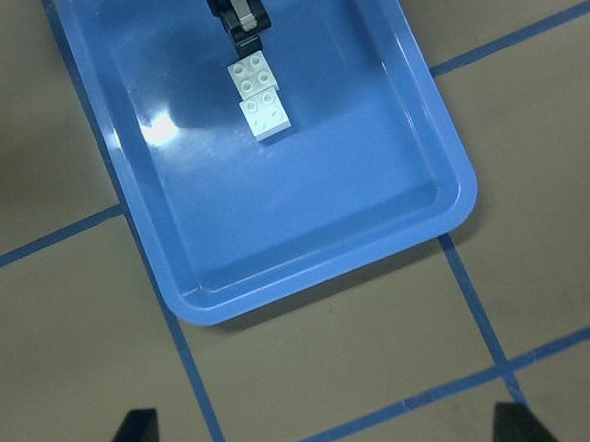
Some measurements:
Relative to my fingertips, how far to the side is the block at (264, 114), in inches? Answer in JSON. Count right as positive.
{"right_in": -1.1}
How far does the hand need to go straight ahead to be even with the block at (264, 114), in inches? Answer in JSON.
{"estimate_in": 12.3}
